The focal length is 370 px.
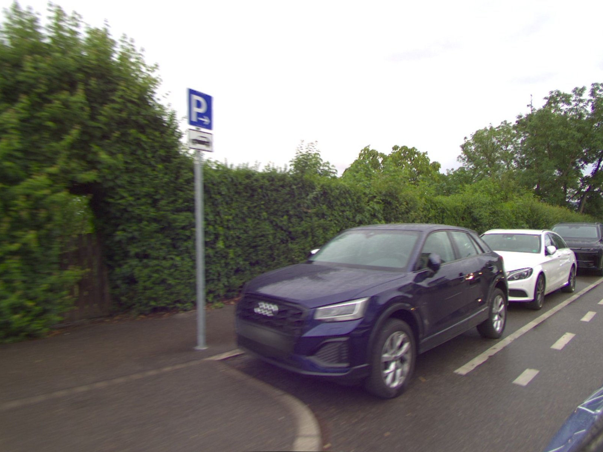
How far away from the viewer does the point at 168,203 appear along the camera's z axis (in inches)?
226

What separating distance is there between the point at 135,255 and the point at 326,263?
3119mm

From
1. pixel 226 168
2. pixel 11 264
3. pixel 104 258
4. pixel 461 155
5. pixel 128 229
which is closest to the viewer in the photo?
pixel 11 264

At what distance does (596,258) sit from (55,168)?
564 inches

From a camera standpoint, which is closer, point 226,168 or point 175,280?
point 175,280

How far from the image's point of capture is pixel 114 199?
523 cm

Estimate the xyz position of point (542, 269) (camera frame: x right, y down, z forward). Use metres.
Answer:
(4.47, 0.78, 7.11)

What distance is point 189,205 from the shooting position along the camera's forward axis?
609 centimetres

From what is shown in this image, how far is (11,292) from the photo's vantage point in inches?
164

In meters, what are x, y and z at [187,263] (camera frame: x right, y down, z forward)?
(-1.85, 0.59, 6.02)

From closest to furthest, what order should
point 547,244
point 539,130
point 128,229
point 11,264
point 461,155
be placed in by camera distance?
point 11,264, point 128,229, point 547,244, point 539,130, point 461,155

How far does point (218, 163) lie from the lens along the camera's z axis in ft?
21.6

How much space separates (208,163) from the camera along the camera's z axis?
6440mm

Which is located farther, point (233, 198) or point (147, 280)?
point (233, 198)

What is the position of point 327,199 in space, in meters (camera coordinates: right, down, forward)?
(0.58, -0.58, 8.57)

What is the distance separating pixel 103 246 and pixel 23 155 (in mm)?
1925

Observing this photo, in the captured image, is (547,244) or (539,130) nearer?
(547,244)

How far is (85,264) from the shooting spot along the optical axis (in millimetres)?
5781

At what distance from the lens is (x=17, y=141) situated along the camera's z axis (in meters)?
4.29

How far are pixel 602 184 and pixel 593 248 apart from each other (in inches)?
1070

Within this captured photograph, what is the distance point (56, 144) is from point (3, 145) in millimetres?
543

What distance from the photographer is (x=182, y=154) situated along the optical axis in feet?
19.2

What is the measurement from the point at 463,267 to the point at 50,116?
5.23 m
